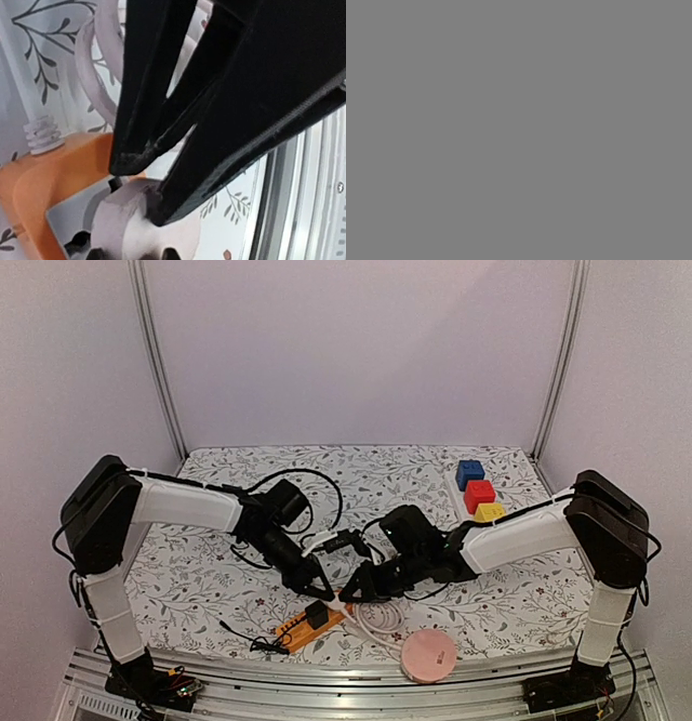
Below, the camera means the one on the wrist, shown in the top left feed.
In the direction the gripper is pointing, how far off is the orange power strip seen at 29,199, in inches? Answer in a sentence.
The forward distance from the fingertips along the approach axis to the orange power strip seen at 29,199 is 0.5 in.
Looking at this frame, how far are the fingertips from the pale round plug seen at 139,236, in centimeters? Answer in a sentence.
The straight-line distance between the gripper tips and the pale round plug seen at 139,236 is 1.0 cm.
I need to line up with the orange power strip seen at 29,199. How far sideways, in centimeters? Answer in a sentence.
Centering the tool tip on the orange power strip seen at 29,199 calls for a sideways translation of 3.3 cm to the left.
